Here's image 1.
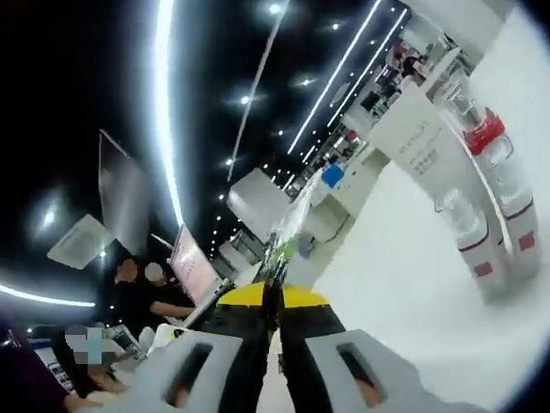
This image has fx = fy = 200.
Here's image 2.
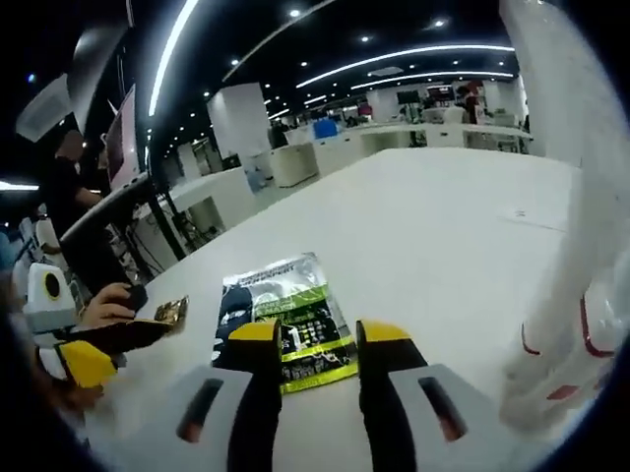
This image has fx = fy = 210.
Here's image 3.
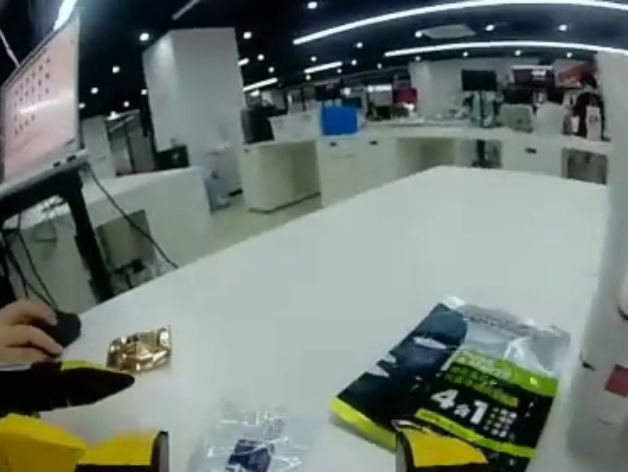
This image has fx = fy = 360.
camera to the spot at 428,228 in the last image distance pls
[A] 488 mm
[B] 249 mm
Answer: [A]
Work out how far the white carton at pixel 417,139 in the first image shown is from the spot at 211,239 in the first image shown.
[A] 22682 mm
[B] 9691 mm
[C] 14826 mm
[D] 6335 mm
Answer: [D]
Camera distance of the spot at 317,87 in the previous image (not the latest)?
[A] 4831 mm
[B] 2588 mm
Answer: [A]
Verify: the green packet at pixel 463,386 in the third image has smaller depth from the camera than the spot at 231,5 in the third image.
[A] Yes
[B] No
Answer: [A]
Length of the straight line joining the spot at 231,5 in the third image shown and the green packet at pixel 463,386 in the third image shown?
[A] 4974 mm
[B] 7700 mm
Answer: [A]
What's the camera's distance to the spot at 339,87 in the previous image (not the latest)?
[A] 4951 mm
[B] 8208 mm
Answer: [A]
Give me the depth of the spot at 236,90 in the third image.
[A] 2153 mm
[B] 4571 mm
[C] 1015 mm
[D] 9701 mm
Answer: [B]
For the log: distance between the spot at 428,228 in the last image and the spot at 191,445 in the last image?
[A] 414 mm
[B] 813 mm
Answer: [A]
